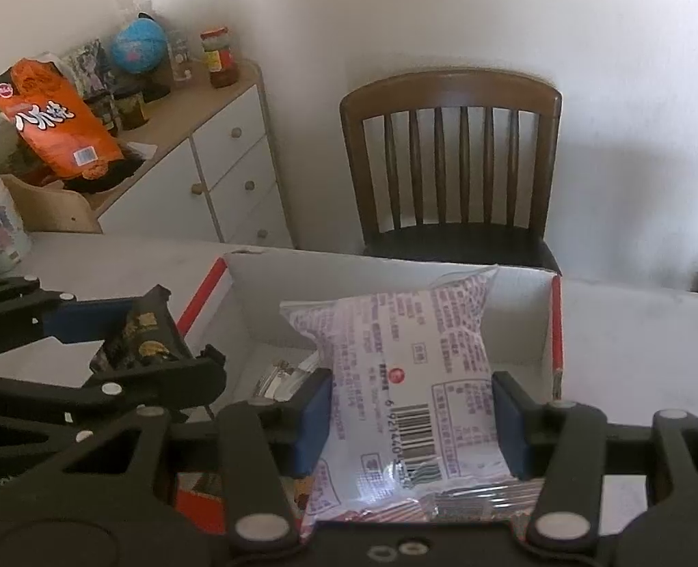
Work out whether the point at (225, 185) or the point at (461, 333) is the more distant one.
A) the point at (225, 185) B) the point at (461, 333)
A) the point at (225, 185)
So how far is the point at (348, 130) from the point at (177, 162)?
A) 165 mm B) 733 mm C) 1544 mm D) 348 mm
D) 348 mm
Which of the two, the point at (177, 162) or the point at (342, 407), is further from the camera?
A) the point at (177, 162) B) the point at (342, 407)
A) the point at (177, 162)
I'm trying to figure out if the point at (459, 268) or the point at (9, 371) is closer to the camera. Which?
A) the point at (459, 268) B) the point at (9, 371)
A) the point at (459, 268)
